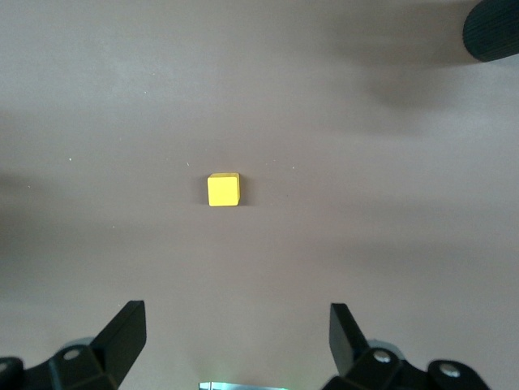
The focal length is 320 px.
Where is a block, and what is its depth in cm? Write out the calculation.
Pixel: (222, 184)
Edge pixels: (223, 173), (223, 205)
Span in the image = 205 − 173 = 32 px
Actual span ≈ 5.5 cm
Depth = focal length × actual span / span in the image = 320 × 5.5 / 32 = 55.0 cm
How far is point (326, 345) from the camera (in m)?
0.65
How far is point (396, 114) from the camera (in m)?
0.54
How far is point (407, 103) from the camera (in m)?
0.54
